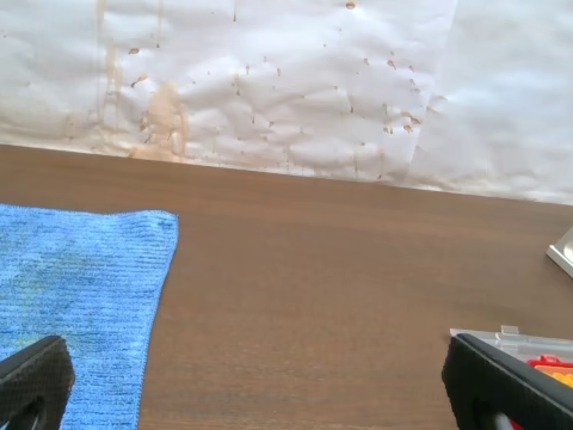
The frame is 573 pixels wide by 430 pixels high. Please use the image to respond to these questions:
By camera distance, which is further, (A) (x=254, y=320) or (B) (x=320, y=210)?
(B) (x=320, y=210)

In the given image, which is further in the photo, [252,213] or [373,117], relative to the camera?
[373,117]

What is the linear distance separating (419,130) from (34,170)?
57.5 centimetres

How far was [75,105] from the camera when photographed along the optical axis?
55.9 centimetres

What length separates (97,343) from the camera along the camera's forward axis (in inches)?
11.21

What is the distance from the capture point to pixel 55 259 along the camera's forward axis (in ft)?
1.17

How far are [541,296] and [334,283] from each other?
23.2 centimetres

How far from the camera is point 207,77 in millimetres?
558

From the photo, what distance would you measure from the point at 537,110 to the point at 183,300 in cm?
60.0

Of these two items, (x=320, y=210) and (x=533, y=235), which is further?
(x=533, y=235)

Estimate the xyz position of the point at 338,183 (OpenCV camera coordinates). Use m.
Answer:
(0.080, -0.050, 0.630)

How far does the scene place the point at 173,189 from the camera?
0.53 meters

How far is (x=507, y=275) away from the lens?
1.555ft

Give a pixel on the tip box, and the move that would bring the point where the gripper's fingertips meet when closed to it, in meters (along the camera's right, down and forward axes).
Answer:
[565, 368], offset (0.192, 0.065, 0.176)

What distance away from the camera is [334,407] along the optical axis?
0.28m

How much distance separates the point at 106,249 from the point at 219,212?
152 millimetres

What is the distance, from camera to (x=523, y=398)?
7.0 centimetres

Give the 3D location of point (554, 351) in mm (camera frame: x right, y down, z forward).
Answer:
(239, 123, 370)
